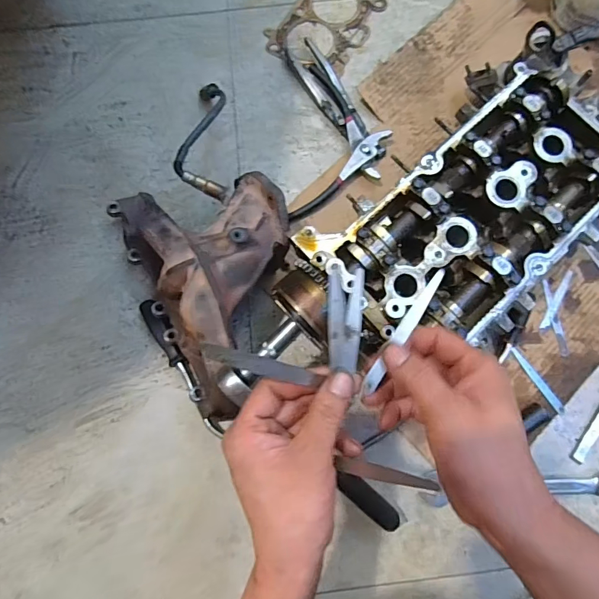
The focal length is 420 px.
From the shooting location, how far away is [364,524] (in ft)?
1.64

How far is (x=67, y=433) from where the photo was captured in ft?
1.79

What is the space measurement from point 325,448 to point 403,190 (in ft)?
0.92

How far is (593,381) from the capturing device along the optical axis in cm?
50.8

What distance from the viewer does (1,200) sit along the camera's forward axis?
0.62 metres

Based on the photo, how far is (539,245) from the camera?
1.347 ft

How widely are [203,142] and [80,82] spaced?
220 millimetres

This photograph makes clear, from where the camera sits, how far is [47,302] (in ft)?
1.93

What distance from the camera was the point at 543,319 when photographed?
1.707 feet

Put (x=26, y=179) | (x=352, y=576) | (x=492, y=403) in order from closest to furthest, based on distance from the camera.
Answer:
(x=492, y=403) < (x=352, y=576) < (x=26, y=179)

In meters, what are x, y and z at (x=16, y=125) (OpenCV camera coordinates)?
(-0.410, -0.255, 0.640)

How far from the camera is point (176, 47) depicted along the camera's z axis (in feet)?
2.11

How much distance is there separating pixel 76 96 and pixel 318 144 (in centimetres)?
37.2

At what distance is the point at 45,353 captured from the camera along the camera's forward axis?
56.9 centimetres

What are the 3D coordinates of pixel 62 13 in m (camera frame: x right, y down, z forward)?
(-0.371, -0.452, 0.679)

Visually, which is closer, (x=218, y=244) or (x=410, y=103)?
(x=218, y=244)

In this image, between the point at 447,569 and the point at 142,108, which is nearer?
the point at 447,569

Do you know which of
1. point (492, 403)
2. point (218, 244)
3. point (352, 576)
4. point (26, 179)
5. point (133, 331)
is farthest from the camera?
point (26, 179)

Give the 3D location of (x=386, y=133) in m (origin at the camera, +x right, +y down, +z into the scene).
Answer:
(0.120, -0.229, 0.564)

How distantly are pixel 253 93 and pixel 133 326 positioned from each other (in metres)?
0.37

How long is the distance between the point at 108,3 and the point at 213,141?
306 millimetres

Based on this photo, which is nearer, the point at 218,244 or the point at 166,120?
the point at 218,244

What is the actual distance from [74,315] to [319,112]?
43.6 cm
